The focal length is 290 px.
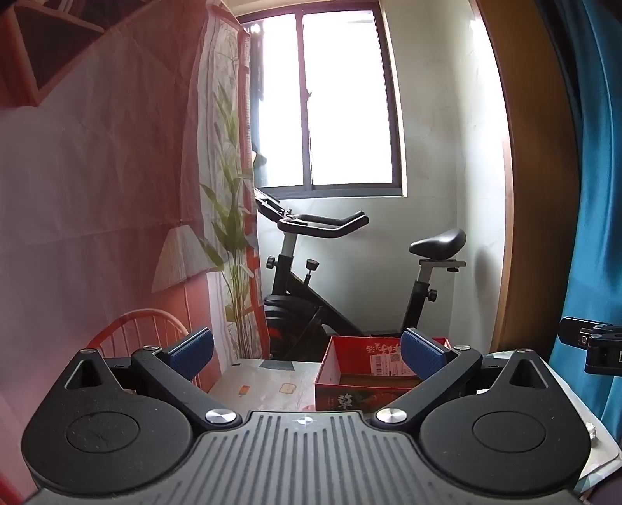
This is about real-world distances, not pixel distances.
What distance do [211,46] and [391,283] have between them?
129.7 cm

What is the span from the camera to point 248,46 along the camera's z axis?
921mm

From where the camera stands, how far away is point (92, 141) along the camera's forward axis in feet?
1.060

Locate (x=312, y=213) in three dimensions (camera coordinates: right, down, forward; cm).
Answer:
(3.2, -23.9, 144.9)

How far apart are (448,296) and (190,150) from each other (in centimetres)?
137.5

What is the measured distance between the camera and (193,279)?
2.155 ft

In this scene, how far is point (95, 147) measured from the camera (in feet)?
1.087

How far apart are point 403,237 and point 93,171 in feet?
4.345

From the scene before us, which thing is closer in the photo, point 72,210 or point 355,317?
point 72,210

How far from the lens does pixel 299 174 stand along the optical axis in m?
1.580

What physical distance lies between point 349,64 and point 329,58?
0.128 m

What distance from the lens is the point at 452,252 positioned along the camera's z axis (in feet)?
3.291

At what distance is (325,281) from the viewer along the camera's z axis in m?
1.502

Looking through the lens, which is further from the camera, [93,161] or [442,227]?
[442,227]

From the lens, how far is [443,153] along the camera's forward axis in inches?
49.97

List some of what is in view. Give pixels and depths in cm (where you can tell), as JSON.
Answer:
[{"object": "black exercise bike", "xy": [330, 316], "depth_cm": 122.6}, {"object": "printed pink backdrop cloth", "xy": [97, 194], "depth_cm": 35.1}, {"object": "window", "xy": [331, 101]}, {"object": "small table", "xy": [264, 381], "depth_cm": 75.0}, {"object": "open red cardboard box", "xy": [350, 382]}]

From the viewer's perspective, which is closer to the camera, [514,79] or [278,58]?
[514,79]

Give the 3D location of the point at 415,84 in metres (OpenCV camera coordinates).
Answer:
(0.563, -0.908, 1.217)
